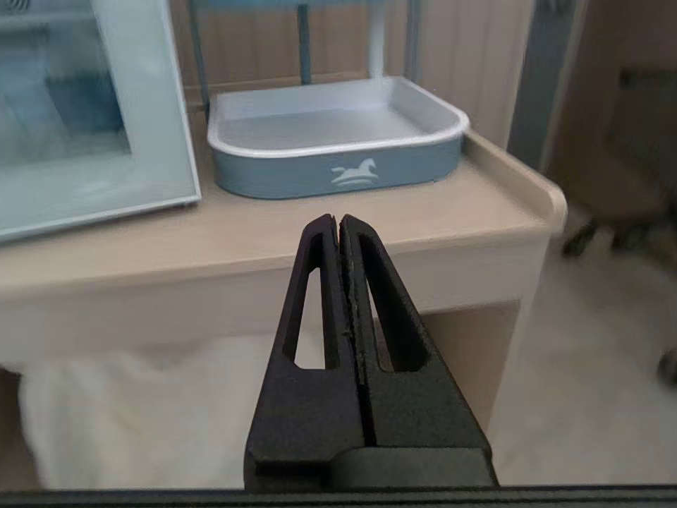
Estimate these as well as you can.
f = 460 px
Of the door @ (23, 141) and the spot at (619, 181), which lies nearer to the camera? The door @ (23, 141)
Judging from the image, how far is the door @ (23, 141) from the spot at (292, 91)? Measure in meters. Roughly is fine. Approximately 0.46 m
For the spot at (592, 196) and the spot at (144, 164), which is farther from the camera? The spot at (592, 196)
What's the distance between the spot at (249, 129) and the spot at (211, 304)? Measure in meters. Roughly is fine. Approximately 0.37 m
